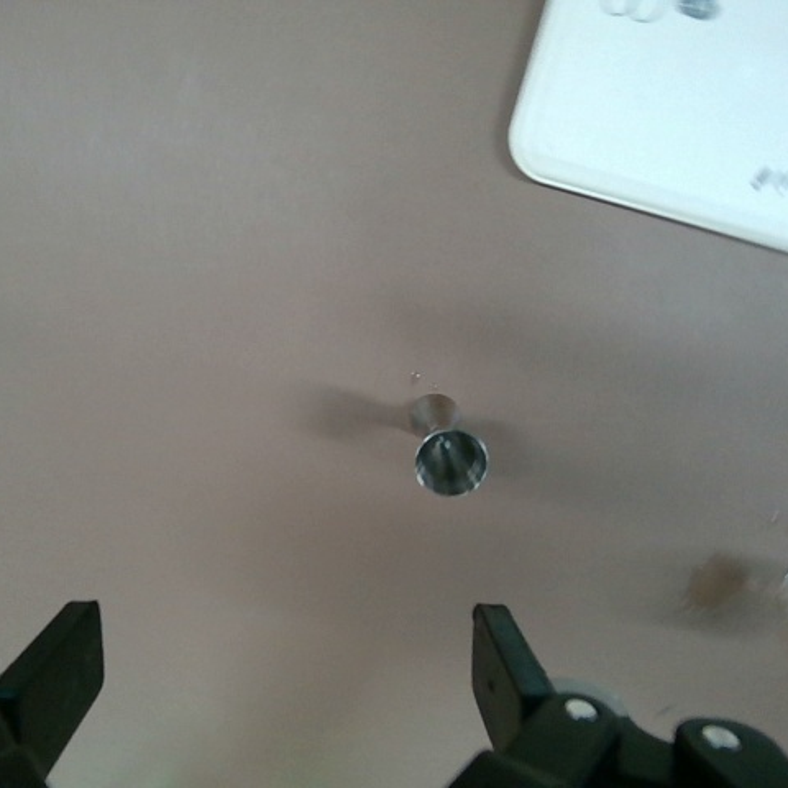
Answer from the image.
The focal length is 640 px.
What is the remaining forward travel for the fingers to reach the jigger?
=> 25 cm from the fingertips.
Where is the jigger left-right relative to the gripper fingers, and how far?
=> Looks like 9 cm to the right.
